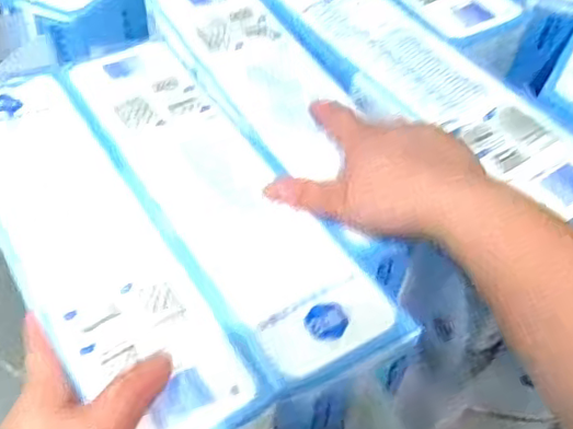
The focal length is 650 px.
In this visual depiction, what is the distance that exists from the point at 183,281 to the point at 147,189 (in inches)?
2.97

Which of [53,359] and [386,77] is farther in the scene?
[386,77]

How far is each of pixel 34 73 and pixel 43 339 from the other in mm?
227

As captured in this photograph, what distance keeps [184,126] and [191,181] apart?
51 mm

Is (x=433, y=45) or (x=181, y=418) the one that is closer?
(x=181, y=418)

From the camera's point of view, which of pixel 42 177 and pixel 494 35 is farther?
pixel 494 35

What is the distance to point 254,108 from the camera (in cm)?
46.5

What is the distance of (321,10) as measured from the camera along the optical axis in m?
0.538

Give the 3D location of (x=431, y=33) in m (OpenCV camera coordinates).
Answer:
(0.113, -0.141, 0.528)

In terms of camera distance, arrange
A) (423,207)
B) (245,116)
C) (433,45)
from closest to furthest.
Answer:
1. (423,207)
2. (245,116)
3. (433,45)

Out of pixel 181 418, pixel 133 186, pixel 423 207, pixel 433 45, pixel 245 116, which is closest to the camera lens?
pixel 181 418

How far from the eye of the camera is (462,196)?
34.8 cm

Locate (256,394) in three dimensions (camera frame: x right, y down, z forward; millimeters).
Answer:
(-15, 90, 318)

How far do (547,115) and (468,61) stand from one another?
0.242 feet

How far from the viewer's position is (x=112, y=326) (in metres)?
0.339

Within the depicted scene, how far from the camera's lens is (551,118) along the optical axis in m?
0.471

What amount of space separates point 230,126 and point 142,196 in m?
0.084

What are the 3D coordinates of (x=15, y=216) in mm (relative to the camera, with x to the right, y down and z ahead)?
(-163, 1, 387)

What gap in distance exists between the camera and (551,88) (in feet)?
1.612

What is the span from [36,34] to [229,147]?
210 millimetres

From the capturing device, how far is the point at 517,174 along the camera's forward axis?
43.6 centimetres

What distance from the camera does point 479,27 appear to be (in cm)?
53.8

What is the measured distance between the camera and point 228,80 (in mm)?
485
